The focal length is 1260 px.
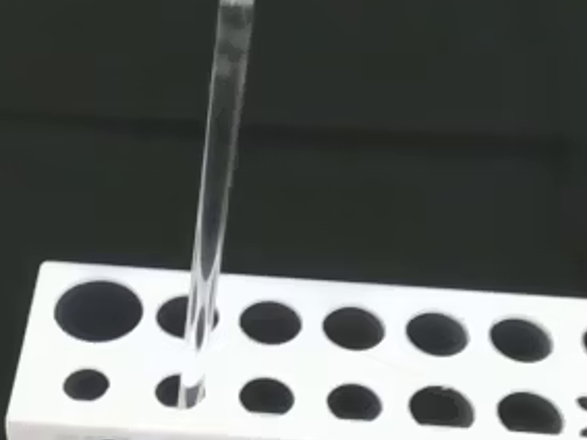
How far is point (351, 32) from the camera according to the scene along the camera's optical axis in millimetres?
702

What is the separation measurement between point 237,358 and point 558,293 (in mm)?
207

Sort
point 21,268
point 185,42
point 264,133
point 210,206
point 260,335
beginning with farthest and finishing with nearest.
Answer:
point 185,42 > point 264,133 > point 21,268 > point 260,335 > point 210,206

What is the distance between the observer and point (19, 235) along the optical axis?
57.4 cm

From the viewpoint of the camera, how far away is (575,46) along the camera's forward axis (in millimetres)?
707

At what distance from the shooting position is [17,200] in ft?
1.936

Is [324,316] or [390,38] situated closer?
[324,316]

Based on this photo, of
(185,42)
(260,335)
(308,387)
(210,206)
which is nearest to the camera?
(210,206)

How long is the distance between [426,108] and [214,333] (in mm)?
269

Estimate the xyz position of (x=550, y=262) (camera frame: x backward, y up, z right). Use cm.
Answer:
(-58.7, -2.0, 11.8)

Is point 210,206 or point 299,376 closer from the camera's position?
point 210,206

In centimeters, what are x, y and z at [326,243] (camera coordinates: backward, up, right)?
(-58.4, -1.1, 1.5)

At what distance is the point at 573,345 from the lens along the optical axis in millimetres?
434

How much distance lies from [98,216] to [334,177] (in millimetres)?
117

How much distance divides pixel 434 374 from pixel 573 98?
0.296m

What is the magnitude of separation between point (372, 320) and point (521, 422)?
6.1 cm

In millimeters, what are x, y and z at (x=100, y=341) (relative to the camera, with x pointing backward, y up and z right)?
(-432, -42, -66)

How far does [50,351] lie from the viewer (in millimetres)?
415

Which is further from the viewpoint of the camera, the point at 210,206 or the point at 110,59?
the point at 110,59

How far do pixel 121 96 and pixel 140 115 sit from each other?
0.058 feet

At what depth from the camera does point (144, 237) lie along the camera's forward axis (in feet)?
1.898

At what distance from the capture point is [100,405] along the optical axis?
400 mm

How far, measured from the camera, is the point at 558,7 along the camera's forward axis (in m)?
0.732
